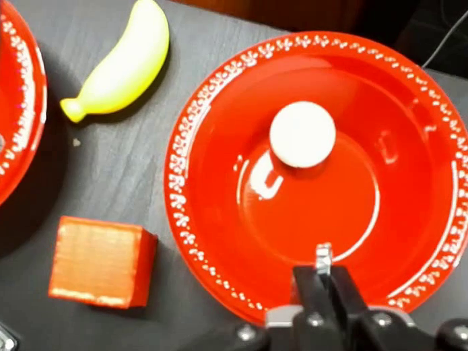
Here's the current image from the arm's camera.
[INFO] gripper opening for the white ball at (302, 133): 4.1 cm
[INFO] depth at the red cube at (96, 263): 28.2 cm
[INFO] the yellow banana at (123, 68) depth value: 31.9 cm
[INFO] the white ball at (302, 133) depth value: 31.2 cm
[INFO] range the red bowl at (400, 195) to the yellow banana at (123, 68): 19.5 cm
